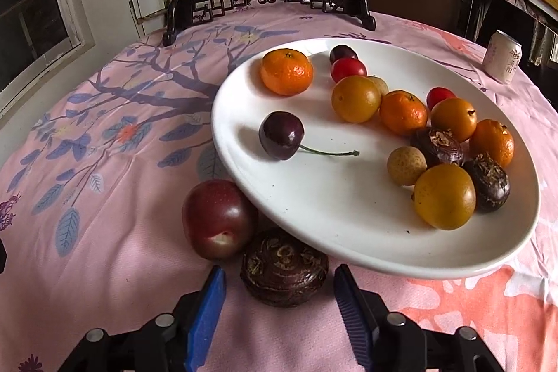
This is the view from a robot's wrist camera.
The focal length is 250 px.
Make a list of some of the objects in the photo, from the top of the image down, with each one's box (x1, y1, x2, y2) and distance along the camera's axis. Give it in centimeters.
1. white oval plate: [212, 38, 539, 279]; 13.9 cm
2. dark red cherry: [329, 45, 358, 64]; 20.5 cm
3. small orange mandarin: [260, 48, 314, 96]; 17.7 cm
4. red cherry tomato: [331, 57, 367, 83]; 19.1 cm
5. yellow round fruit: [331, 75, 381, 123]; 15.9 cm
6. red cherry tomato: [426, 87, 456, 111]; 17.2 cm
7. small orange mandarin: [379, 90, 428, 137]; 15.5 cm
8. yellow round fruit: [430, 98, 477, 142]; 14.3 cm
9. dark red cherry: [259, 111, 304, 160]; 14.3 cm
10. brown water chestnut: [410, 127, 464, 168]; 13.8 cm
11. yellow round fruit: [387, 146, 427, 186]; 13.2 cm
12. brown water chestnut: [462, 154, 510, 212]; 11.7 cm
13. yellow round fruit: [414, 164, 476, 230]; 10.9 cm
14. brown water chestnut: [240, 227, 329, 307]; 10.7 cm

